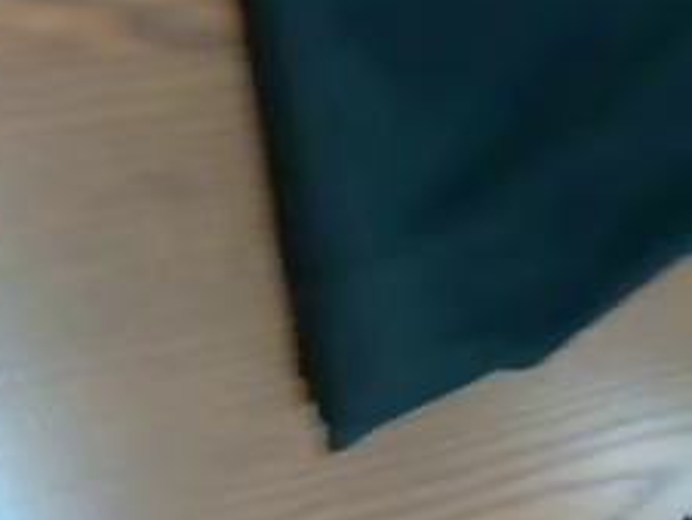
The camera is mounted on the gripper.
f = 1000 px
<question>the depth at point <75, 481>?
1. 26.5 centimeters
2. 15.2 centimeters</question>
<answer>1. 26.5 centimeters</answer>
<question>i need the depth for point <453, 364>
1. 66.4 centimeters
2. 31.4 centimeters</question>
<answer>2. 31.4 centimeters</answer>
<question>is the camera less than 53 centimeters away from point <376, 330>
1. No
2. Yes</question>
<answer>2. Yes</answer>
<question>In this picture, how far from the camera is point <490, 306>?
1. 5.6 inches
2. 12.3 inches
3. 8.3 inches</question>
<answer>2. 12.3 inches</answer>
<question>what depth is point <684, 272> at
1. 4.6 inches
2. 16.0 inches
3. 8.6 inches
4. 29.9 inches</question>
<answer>2. 16.0 inches</answer>
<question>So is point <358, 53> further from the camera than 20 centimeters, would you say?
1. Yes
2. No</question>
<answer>1. Yes</answer>
